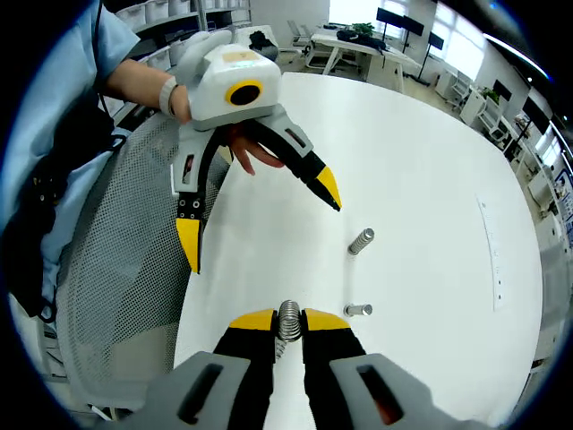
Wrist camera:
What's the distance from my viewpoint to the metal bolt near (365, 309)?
16.2 cm
